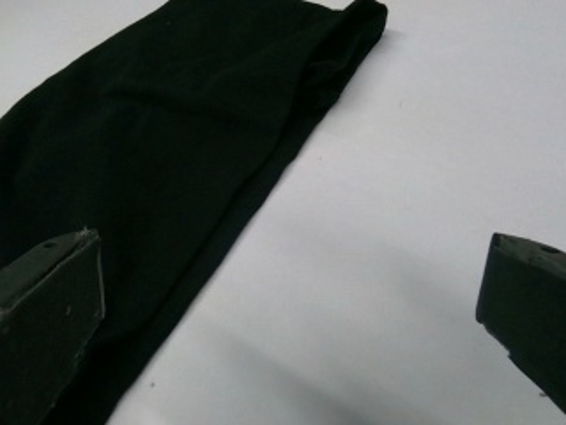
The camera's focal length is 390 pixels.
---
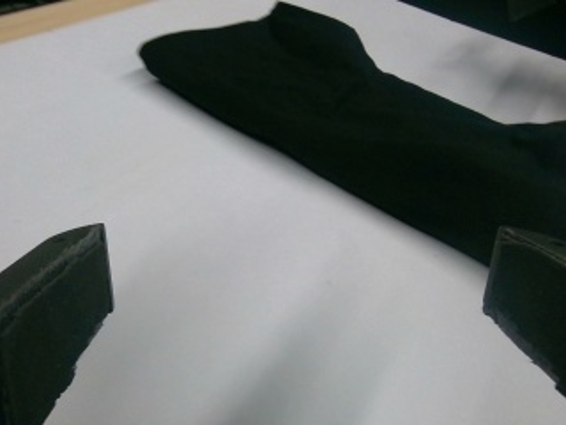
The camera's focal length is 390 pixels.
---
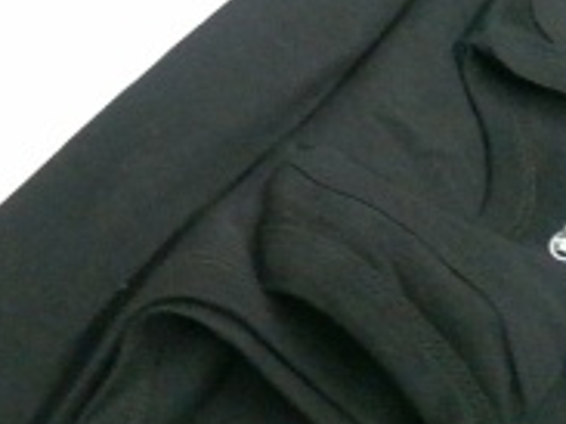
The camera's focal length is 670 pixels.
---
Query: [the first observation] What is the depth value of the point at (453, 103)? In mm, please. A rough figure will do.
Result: About 219 millimeters.
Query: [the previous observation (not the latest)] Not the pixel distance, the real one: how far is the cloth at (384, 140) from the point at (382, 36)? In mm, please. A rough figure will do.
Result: About 233 millimeters.
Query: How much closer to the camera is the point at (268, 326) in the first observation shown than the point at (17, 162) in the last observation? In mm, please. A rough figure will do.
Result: 51 millimeters.
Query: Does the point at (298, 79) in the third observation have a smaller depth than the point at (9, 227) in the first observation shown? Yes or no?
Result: No.
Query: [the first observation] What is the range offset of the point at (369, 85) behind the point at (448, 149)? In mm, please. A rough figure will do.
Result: About 42 millimeters.
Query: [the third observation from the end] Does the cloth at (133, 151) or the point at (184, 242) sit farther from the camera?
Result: The cloth at (133, 151).
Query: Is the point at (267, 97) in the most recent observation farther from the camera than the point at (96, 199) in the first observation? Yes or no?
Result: Yes.
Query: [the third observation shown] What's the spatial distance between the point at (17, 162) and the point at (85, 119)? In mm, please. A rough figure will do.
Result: About 27 millimeters.
